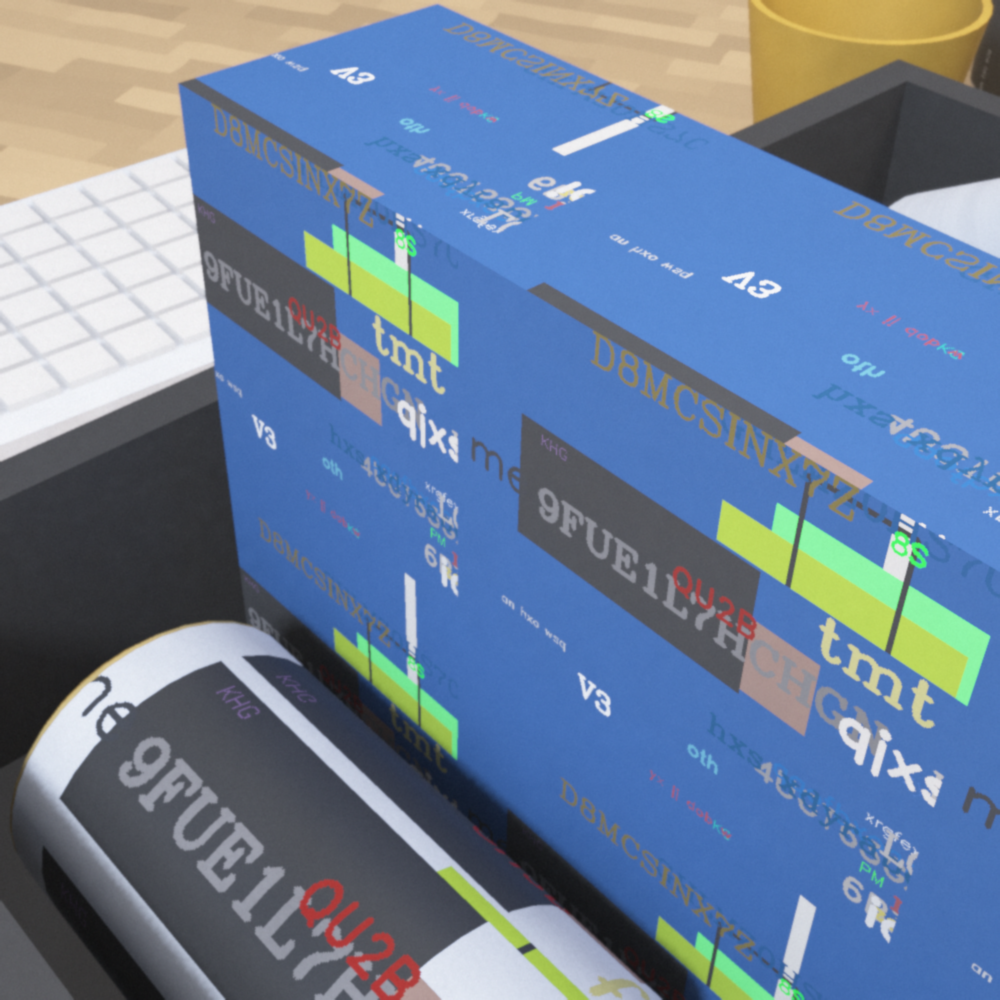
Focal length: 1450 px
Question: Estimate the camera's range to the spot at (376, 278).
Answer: about 23.2 centimeters

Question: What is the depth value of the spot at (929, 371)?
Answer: about 19.0 centimeters

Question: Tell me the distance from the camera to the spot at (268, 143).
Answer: about 24.0 centimeters

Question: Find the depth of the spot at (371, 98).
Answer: about 25.1 centimeters

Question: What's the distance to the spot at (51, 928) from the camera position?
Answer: about 30.4 centimeters

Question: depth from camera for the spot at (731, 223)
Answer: about 22.0 centimeters

